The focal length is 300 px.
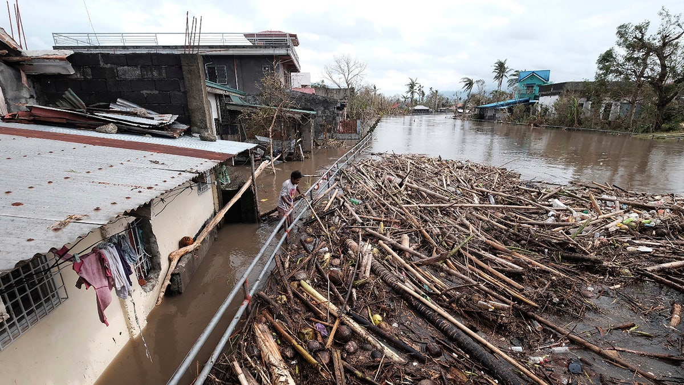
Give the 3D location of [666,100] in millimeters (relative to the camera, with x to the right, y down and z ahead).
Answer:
(32284, -9143, 29406)

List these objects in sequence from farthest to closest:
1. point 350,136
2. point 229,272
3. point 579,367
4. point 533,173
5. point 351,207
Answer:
1. point 350,136
2. point 533,173
3. point 351,207
4. point 229,272
5. point 579,367

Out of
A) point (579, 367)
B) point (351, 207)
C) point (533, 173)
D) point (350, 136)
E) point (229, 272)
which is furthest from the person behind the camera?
point (350, 136)

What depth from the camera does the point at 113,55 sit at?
7617mm

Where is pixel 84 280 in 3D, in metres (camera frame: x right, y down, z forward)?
(-2.92, 1.00, 3.35)

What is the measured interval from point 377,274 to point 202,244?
14.5 feet

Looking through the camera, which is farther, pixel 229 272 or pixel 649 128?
pixel 649 128

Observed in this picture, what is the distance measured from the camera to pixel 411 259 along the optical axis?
6398 millimetres

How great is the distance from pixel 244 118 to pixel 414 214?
42.5ft

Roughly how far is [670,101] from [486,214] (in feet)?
121

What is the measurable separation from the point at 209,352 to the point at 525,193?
10739mm

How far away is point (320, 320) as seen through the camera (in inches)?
175

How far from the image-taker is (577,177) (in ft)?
49.8

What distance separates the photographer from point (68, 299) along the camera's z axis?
3.54 metres

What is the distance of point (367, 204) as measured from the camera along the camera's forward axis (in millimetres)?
9188

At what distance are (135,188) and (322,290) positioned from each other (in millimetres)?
3213

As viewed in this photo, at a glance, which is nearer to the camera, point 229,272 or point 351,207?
point 229,272

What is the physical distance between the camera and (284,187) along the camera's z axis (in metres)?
7.68

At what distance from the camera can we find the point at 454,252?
249 inches

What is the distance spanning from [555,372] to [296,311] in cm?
366

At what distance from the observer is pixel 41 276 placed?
3.03m

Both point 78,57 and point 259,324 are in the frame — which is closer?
point 259,324

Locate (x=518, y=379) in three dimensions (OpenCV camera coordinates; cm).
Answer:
(219, 232, 366)
